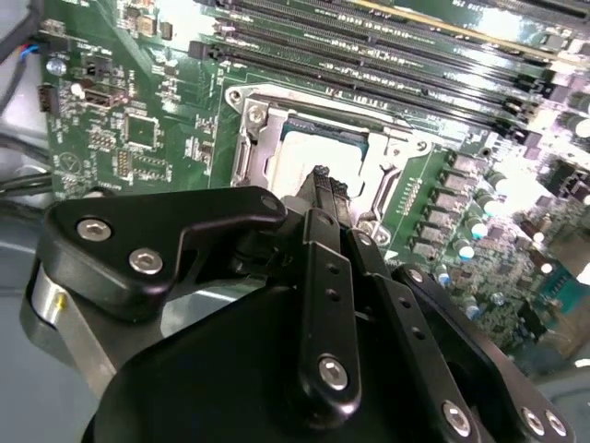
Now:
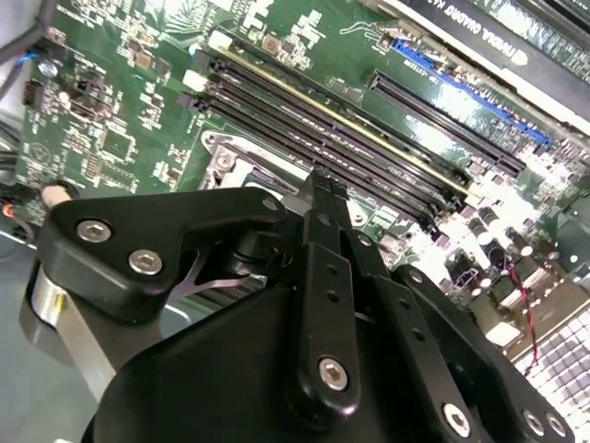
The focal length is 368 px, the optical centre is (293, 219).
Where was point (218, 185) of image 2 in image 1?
[255, 145]
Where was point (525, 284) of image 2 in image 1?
out of view
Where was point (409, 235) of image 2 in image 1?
[487, 152]
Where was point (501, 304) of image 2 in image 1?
out of view
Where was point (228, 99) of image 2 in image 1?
[244, 43]
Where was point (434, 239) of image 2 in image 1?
[522, 142]
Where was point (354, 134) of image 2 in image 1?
[395, 40]
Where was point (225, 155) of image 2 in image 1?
[255, 109]
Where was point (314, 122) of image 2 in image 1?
[346, 41]
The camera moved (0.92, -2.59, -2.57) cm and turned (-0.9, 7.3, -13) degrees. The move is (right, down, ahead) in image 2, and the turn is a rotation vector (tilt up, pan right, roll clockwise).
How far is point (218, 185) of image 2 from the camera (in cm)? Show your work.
Same point in image 1: (255, 145)
Lens distortion: small
Corrected for the turn = (255, 145) rotated by (0.9, -7.3, 13) degrees = (226, 125)
Parallax in y = 125 - 185 = -60 px
Pixels from centre = 125 - 219 = -94 px
Depth = (focal length × move down - pixels from centre × move ahead) / parallax = (368 × (-2.59) - (-94) × (-2.57)) / (-60) = (-953.12 - 241.58) / (-60) = -1194.7 / (-60) = 19.9 cm
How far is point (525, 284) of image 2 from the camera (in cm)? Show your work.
Same point in image 1: out of view, so can't triangulate
Depth by eye ≈ 20.9 cm
